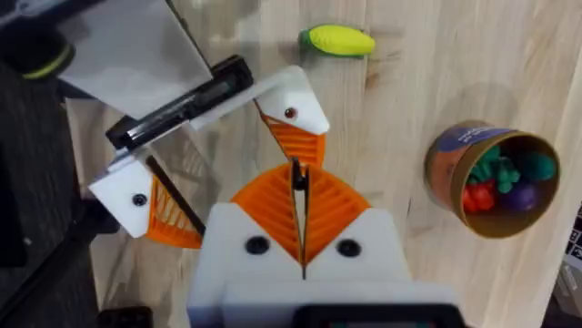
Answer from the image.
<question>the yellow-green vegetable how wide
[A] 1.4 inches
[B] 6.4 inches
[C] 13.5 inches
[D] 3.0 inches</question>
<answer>A</answer>
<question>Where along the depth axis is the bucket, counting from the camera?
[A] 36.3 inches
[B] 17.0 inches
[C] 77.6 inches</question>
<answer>B</answer>
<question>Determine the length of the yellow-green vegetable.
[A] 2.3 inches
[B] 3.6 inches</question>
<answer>B</answer>
